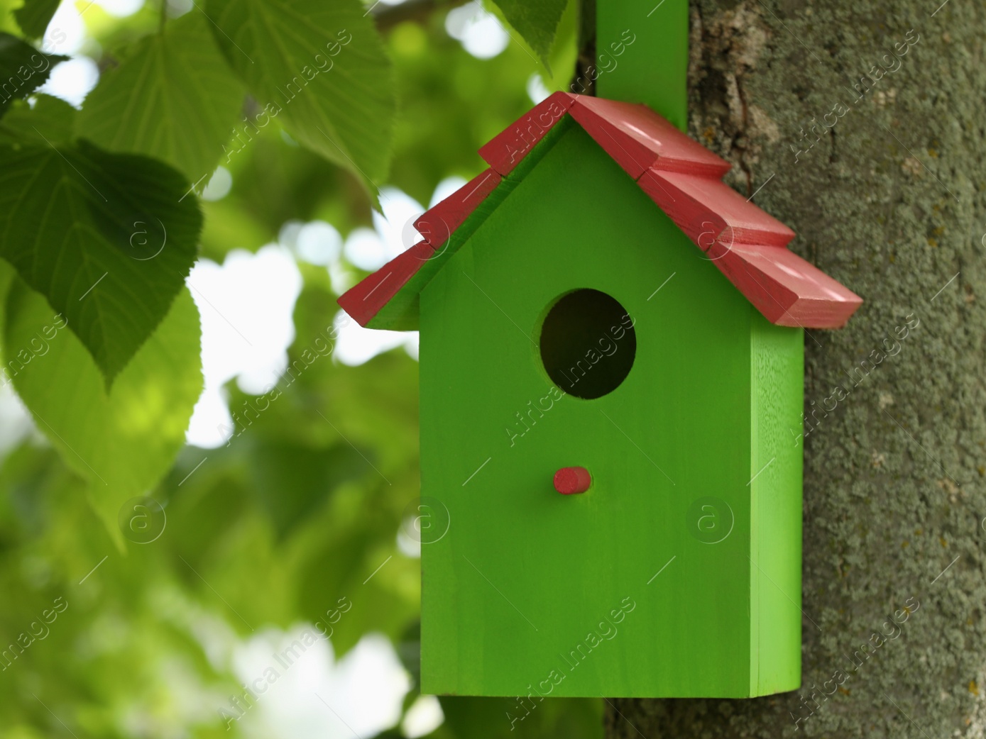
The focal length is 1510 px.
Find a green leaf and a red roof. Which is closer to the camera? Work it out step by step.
Green leaf: at (167, 100), depth ≈ 53.2 cm
Red roof: at (667, 187), depth ≈ 47.0 cm
Compare the depths: 47.0 < 53.2
Closer: red roof
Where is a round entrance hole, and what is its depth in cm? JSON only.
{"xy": [588, 344], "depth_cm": 57.6}
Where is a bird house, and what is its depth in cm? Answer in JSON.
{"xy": [607, 415], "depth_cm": 49.2}
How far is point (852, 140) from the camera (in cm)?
50.0
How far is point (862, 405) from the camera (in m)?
0.490
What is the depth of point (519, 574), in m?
0.500
